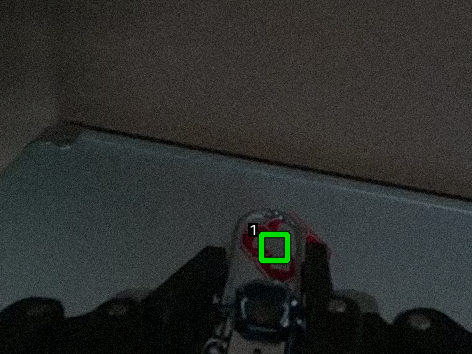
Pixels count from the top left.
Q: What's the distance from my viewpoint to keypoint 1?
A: 17.2 cm
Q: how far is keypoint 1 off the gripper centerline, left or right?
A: right: 0.3 cm
